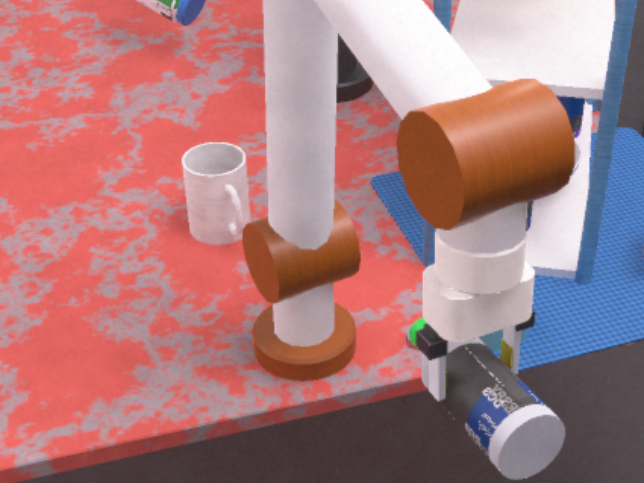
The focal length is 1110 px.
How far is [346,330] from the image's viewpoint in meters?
1.325

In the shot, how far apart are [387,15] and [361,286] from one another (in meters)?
0.604

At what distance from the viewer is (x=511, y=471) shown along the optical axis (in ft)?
2.994

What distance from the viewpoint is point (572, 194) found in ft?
5.188

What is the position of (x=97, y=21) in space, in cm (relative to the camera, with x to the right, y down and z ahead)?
(-41.9, -41.0, 210.2)

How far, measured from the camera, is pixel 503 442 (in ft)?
2.925

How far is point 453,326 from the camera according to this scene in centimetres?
90.1

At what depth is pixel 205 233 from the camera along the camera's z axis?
59.91 inches

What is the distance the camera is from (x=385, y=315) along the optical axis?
55.12 inches

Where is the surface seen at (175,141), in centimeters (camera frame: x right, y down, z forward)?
(-23.0, -15.6, 175.1)

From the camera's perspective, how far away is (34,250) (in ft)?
5.011

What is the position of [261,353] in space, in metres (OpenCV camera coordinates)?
(-0.071, 0.133, 1.310)

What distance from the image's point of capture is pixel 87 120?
1.809 meters
